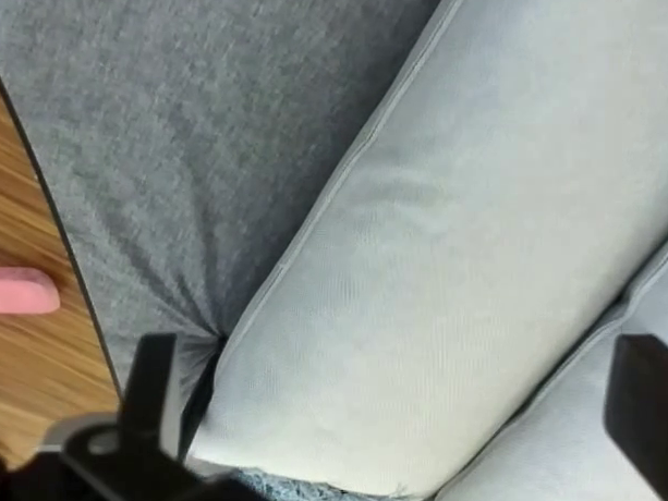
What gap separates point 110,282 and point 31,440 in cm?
53.0

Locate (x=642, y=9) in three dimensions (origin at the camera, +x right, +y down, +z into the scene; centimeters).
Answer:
(22.4, -17.8, 62.6)

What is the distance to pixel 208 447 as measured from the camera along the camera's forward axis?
91.7cm

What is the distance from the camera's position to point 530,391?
2.866 feet

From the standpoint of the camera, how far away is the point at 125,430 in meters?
0.12

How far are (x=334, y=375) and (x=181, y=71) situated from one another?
0.35 meters

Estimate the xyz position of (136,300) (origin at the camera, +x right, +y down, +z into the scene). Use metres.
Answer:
(-0.242, 0.061, 0.956)

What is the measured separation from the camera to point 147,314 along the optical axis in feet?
3.17

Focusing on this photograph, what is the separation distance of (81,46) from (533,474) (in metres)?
0.65

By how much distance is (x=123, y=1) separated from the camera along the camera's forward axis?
0.77 m

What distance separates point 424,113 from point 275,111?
0.650 ft

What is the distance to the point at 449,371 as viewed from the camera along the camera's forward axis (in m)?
0.81

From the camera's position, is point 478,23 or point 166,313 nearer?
point 478,23

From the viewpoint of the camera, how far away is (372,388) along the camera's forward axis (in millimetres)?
816

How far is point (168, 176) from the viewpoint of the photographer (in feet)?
2.88

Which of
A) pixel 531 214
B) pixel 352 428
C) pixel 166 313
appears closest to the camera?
pixel 531 214

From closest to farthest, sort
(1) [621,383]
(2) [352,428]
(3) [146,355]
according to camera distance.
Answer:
(3) [146,355], (1) [621,383], (2) [352,428]

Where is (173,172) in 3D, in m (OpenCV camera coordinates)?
(-0.178, -0.086, 0.873)

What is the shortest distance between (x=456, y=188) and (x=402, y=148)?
0.06 meters

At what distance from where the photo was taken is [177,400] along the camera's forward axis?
14.2 centimetres

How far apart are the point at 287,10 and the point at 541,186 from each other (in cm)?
29.2

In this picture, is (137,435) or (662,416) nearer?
(137,435)

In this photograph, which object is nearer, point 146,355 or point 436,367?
point 146,355
